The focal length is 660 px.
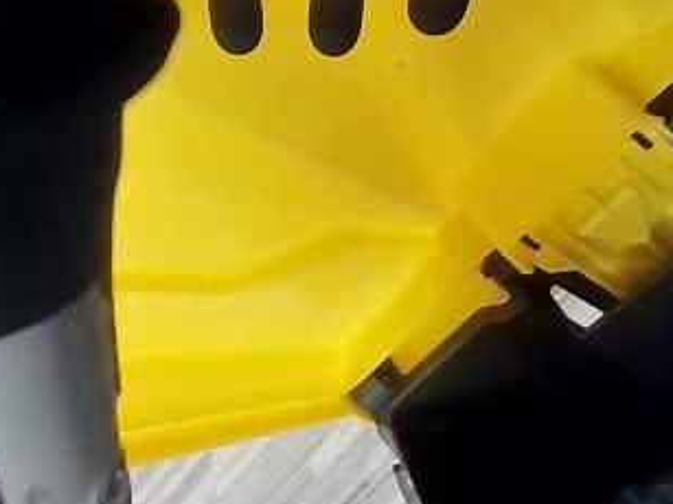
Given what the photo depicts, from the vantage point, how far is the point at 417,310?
33.1 centimetres

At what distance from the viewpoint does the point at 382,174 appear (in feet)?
0.956

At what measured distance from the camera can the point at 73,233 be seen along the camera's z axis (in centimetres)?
6.0

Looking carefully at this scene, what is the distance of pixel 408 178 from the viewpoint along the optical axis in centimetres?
29.6

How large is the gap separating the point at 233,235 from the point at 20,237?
22.2 cm

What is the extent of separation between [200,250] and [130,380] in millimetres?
63

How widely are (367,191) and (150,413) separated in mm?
136

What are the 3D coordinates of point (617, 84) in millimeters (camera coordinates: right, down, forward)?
(109, -67, 271)

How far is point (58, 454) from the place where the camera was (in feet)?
0.239

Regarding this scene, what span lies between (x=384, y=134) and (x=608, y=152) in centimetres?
9.1

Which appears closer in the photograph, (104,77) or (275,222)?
(104,77)

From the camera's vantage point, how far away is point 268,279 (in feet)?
0.957

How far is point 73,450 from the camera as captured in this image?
7.4 centimetres

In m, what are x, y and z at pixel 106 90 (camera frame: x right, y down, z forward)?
(-0.020, -0.014, 0.054)

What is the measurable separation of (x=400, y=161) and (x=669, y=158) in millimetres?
107

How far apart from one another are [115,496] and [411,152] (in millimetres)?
226

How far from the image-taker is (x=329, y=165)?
10.96 inches

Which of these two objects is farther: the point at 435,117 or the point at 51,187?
the point at 435,117

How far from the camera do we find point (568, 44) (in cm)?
27.1

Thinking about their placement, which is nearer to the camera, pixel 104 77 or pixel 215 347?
pixel 104 77

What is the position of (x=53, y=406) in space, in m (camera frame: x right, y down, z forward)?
(-0.030, 0.016, 0.069)
